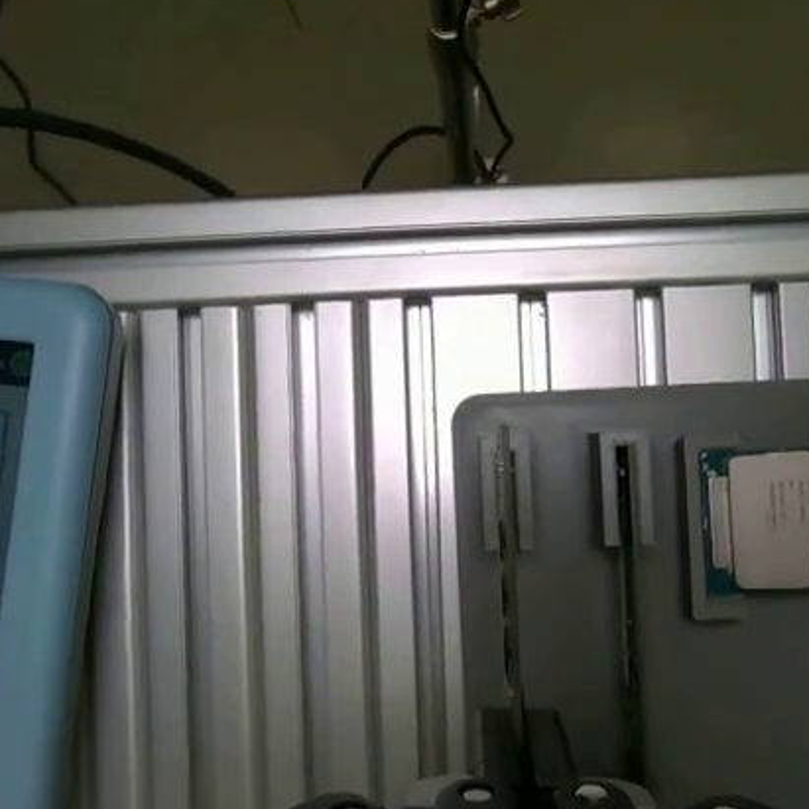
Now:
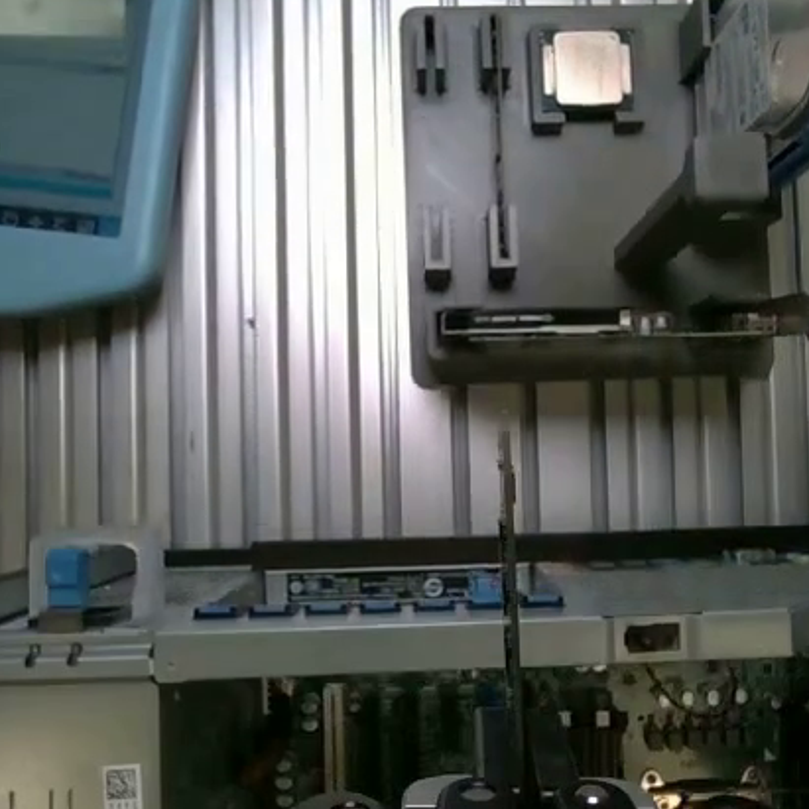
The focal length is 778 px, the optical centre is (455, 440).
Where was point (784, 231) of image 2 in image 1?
out of view
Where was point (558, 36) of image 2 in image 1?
[735, 461]
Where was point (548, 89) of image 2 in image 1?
[718, 558]
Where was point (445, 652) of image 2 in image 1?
out of view
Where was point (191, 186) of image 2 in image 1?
[113, 706]
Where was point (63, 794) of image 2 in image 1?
out of view
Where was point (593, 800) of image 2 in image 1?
on the gripper
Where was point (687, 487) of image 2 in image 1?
out of view
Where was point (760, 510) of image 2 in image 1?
out of view
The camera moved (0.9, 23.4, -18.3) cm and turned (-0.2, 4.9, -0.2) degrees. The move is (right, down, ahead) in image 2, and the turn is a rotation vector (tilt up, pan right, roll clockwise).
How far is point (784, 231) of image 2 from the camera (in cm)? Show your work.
Match in image 1: out of view, so can't triangulate
Estimated depth ~ 45.2 cm
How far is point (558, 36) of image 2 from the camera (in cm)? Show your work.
Match in image 1: (735, 461)
Lens distortion: small
With the camera's turn undone = (735, 461) rotated by (0.2, -4.9, 0.2) degrees = (662, 459)
Shift in y = 459 - 36 = 423 px
Pixels from centre = 459 - 440 = 19 px
Depth = (focal length * move down - pixels from centre * move ahead) / shift = (778 * 23.4 - 19 * (-18.3)) / 423 = (18205.2 - (-347.7)) / 423 = 18552.9 / 423 = 43.9 cm
